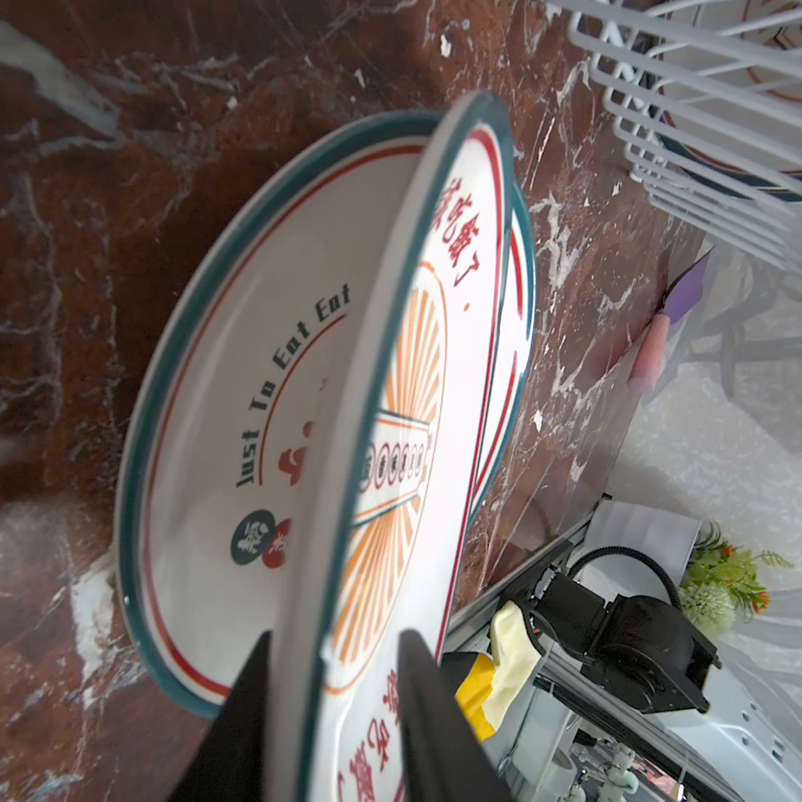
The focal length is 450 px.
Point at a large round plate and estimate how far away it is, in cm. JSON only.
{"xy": [265, 352], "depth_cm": 12.3}
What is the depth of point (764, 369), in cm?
61.1
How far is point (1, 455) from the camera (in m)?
0.097
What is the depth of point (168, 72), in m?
0.096
